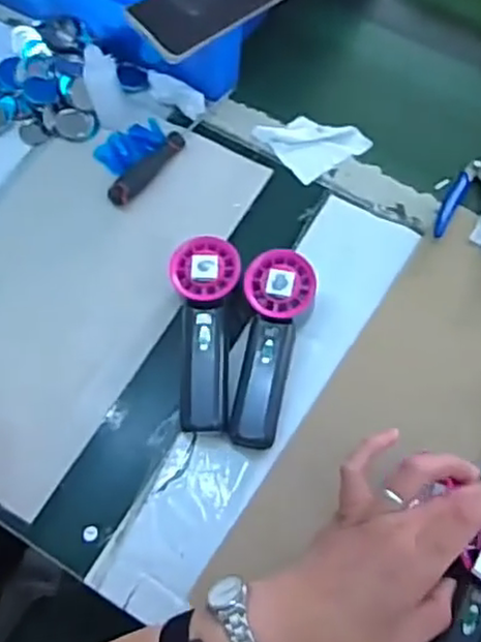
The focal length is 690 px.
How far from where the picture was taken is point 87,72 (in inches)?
25.86

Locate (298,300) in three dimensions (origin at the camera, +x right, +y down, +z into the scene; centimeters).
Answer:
(4.7, -1.6, 55.3)

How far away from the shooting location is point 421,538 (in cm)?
40.0

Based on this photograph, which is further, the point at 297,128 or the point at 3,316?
the point at 297,128

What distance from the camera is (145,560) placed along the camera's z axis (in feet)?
1.724

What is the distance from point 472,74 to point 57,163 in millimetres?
441

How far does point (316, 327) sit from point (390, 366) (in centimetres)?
7.1

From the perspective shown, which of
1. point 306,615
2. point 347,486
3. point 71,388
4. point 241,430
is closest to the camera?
point 306,615

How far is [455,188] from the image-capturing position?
63.7 centimetres

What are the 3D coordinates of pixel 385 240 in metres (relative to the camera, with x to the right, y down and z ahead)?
(0.131, -0.072, 0.622)

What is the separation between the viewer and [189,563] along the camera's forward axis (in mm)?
522

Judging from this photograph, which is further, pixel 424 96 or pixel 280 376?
pixel 424 96

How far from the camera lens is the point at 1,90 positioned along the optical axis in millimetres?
711

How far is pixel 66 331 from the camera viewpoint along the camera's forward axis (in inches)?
23.88

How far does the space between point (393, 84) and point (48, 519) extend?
0.557 m

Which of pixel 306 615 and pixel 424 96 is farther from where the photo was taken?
pixel 424 96

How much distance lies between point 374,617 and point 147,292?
1.125ft

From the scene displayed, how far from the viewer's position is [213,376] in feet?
1.807

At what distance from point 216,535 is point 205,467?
0.174 ft

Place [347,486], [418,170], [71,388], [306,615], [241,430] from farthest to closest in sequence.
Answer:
[418,170] > [71,388] > [241,430] > [347,486] > [306,615]

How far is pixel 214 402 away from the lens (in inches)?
21.57

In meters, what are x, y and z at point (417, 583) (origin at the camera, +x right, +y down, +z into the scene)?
(0.102, 0.152, 0.390)

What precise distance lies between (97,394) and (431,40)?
1.980ft
